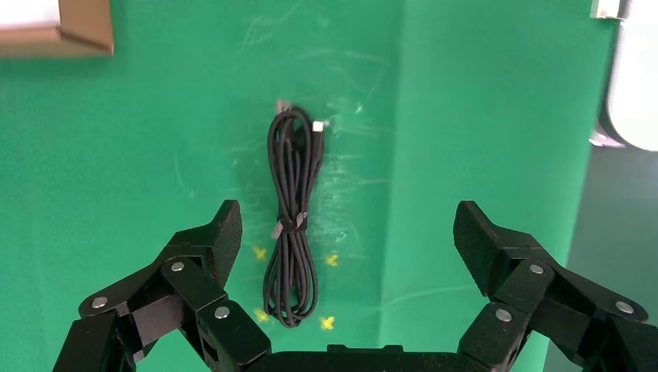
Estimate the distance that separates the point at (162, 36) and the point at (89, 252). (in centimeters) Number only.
21.1
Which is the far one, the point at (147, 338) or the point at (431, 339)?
point at (431, 339)
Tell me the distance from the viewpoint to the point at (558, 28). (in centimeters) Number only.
25.5
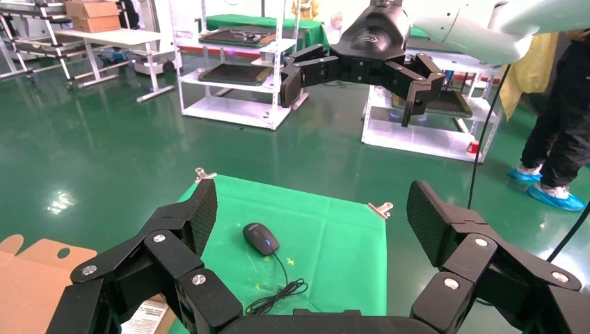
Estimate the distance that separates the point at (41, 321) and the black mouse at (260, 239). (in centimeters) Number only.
43.3
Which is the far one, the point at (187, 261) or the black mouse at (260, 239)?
black mouse at (260, 239)
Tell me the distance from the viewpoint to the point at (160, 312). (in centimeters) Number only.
59.0
